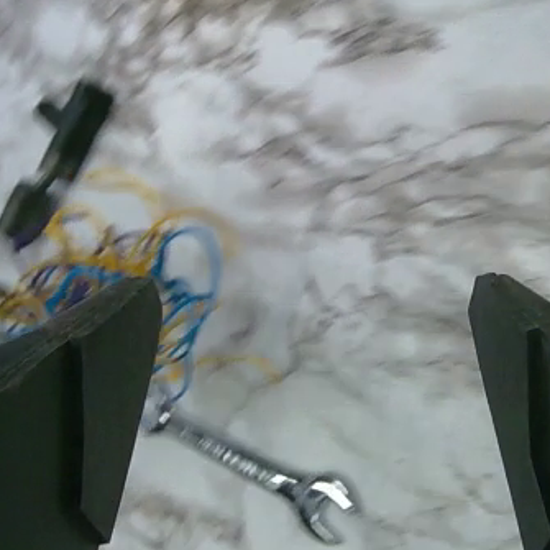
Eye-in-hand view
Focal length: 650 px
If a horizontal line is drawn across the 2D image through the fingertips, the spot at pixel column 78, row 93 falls above it.
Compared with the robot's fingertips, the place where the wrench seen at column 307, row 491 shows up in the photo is lower.
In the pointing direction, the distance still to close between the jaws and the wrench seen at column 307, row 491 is 1 centimetre.
